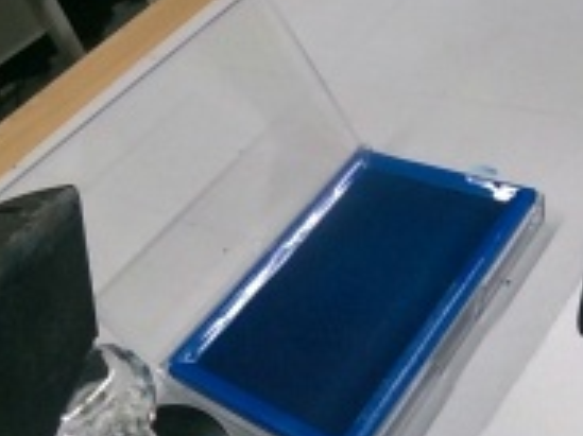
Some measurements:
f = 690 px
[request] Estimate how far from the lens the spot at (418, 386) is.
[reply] Looks like 221 mm.
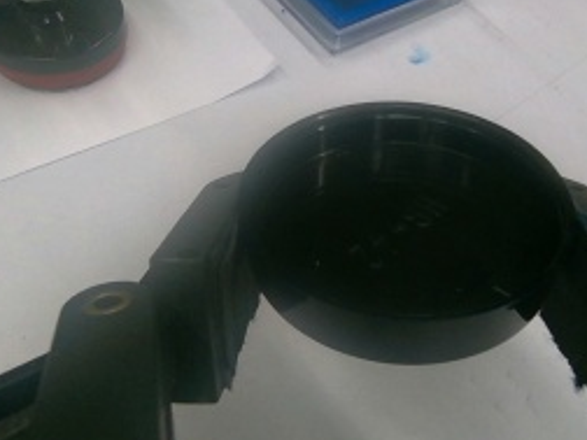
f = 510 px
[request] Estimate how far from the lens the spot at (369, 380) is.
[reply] Looks like 153 mm.
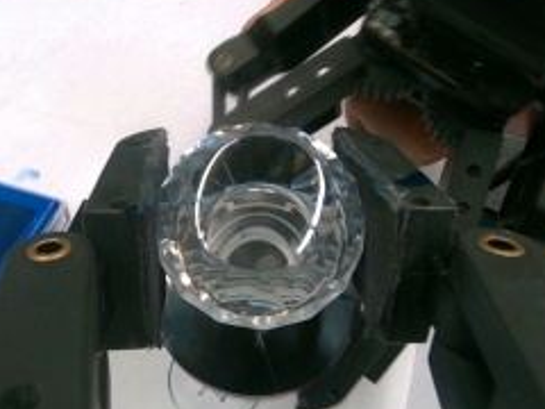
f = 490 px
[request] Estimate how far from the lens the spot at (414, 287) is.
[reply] Looks like 82 mm.
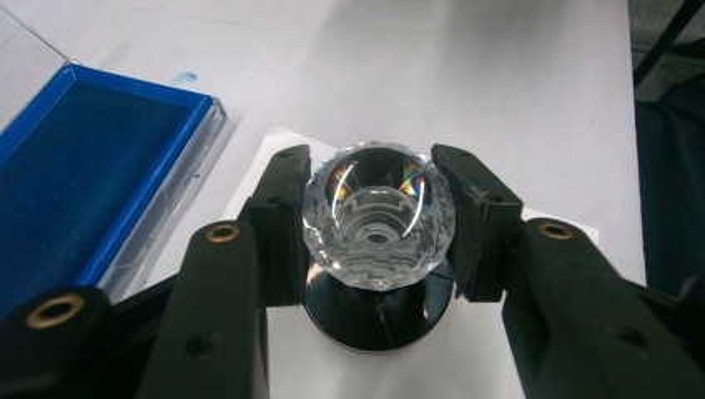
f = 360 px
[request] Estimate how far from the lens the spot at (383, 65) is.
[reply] Looks like 193 mm.
